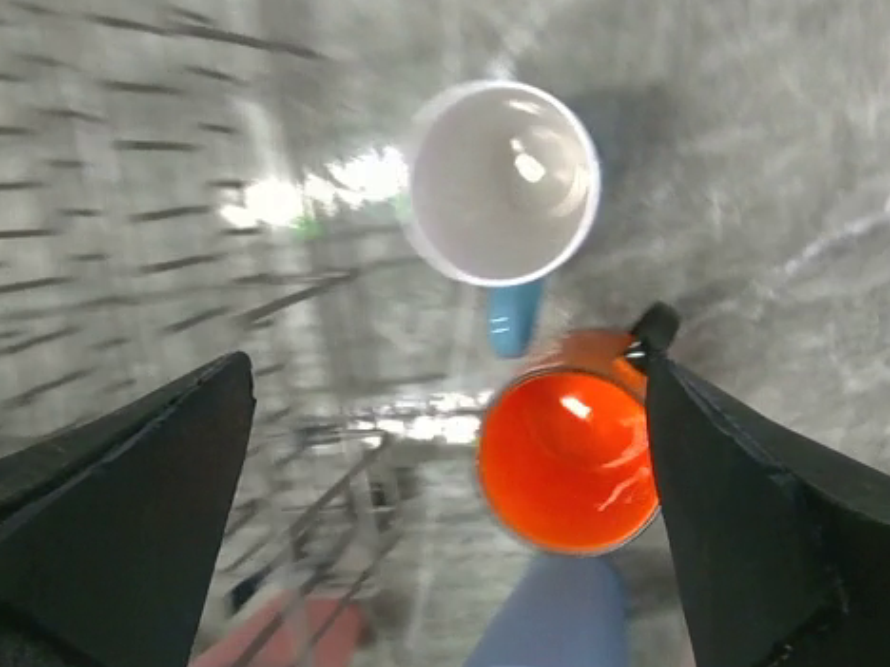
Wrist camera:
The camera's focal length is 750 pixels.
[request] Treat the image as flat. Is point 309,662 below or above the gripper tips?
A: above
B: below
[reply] B
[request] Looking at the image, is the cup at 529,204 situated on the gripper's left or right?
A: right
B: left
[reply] A
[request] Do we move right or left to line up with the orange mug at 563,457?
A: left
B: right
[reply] B
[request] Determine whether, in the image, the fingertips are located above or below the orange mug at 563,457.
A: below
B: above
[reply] B
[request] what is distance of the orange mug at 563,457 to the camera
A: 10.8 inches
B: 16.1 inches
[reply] B
